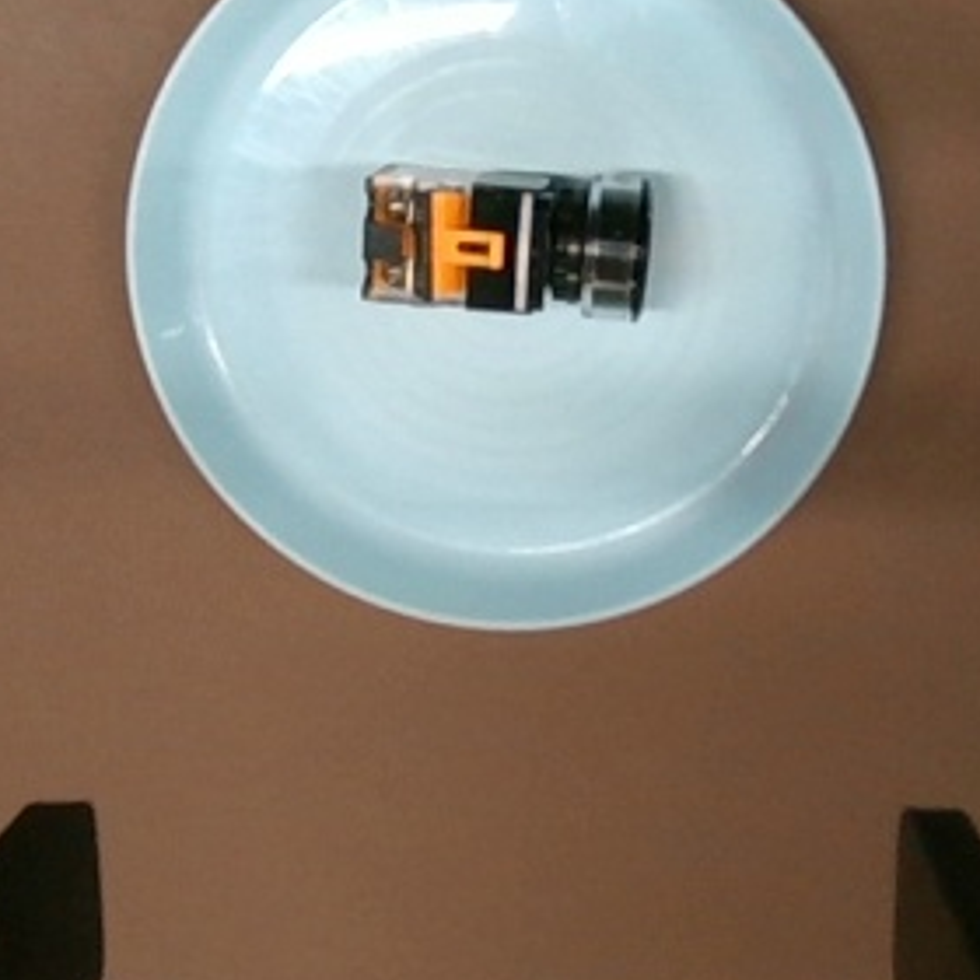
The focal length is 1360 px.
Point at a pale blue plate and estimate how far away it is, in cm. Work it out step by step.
Location: (467, 463)
Endpoints: (131, 253), (883, 253)
Size in the image = 883 - 131 = 752 px
Actual size ≈ 18.4 cm
Depth = focal length · actual size / size in the image = 1360 · 18.4 / 752 = 33.3 cm
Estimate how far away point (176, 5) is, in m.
0.34
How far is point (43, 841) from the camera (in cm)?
13.8
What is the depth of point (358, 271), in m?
0.35
